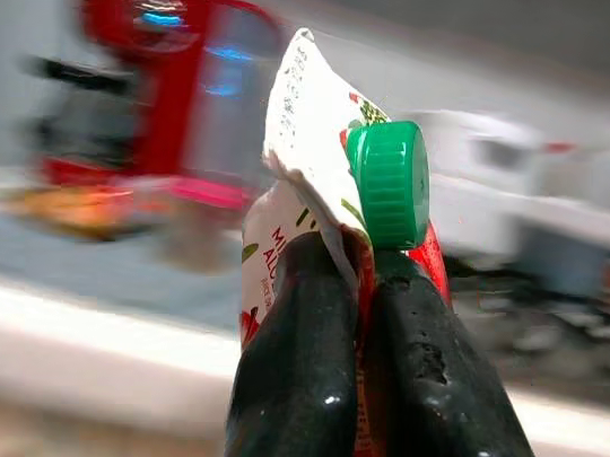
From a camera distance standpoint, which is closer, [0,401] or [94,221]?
[0,401]

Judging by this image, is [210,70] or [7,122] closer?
[210,70]

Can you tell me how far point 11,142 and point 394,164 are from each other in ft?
2.997

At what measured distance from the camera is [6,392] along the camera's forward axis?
0.757 feet

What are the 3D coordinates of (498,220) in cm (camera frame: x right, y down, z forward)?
(23.1, -0.9, 54.0)

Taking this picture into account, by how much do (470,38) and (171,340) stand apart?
790 millimetres

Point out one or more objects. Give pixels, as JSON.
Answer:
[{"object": "carton", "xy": [325, 177]}]

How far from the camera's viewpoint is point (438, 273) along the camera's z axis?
10.3 centimetres

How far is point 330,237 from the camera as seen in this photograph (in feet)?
0.249

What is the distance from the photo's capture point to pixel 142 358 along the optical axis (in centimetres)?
22.4

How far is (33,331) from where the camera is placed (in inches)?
8.71

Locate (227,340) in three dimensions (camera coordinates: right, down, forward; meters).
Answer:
(-0.042, 0.061, 0.252)

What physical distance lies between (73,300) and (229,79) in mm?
370

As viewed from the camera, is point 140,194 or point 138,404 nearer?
point 138,404

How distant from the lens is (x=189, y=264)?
35.2 centimetres

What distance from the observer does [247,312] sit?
0.436ft

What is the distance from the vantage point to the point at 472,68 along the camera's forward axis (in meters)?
0.815

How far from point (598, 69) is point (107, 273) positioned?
2.971 feet
